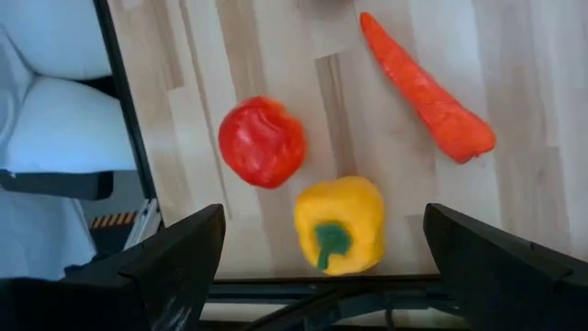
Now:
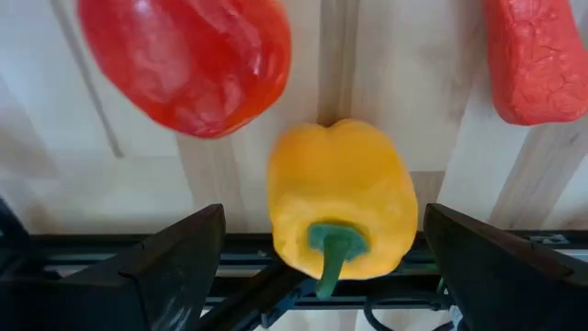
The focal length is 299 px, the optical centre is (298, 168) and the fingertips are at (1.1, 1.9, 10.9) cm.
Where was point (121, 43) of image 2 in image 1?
[231, 145]
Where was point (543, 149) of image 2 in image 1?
[518, 186]
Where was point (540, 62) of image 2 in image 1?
[444, 121]
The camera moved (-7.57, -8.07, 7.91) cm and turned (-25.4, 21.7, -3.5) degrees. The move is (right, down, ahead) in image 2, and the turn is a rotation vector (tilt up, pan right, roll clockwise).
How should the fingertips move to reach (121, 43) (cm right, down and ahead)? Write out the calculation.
Same point in image 1: (231, 145)
Lens distortion: small
Without the rotation = (231, 145) rotated by (25.4, -21.7, 3.5) degrees = (73, -37)
Parallax in y = -37 − 43 = -80 px
Pixels from centre = -37 − 168 = -205 px
Depth = (focal length × move down − pixels from centre × move ahead) / parallax = (299 × (-8.07) − (-205) × 7.91) / (-80) = (-2412.93 − (-1621.55)) / (-80) = -791.38 / (-80) = 9.9 cm
Right of the camera = (x − centre x) × depth / focal length = (121 − 298) × 9.9 / 299 = -5.9 cm
Down from the camera = (y − centre y) × depth / focal length = (43 − 168) × 9.9 / 299 = -4.1 cm
From the fingertips = (right, down, depth) − fingertips = (-5.9, -4.1, 9.9) − (1.1, 1.9, 10.9) = (-7.0, -6.0, -1.0) cm
Is that point where the fingertips would close? no
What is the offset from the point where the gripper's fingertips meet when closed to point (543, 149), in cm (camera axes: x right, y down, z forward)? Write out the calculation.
Same point in image 1: (518, 186)
Lens distortion: small
Without the rotation = (518, 186) rotated by (25.4, -21.7, 3.5) degrees = (385, 64)
Parallax in x = 385 − 543 = -158 px
Pixels from centre = 385 − 298 = 87 px
Depth = (focal length × move right − pixels from centre × move ahead) / parallax = (299 × (-7.57) − 87 × 7.91) / (-158) = (-2263.43 − 688.17) / (-158) = -2951.6 / (-158) = 18.7 cm
Right of the camera ≈ 15.5 cm
Down from the camera ≈ -1.2 cm
From the fingertips = (right, down, depth) − fingertips = (15.5, -1.2, 18.7) − (1.1, 1.9, 10.9) = (14.4, -3.1, 7.8) cm
Is that point where the fingertips would close? no
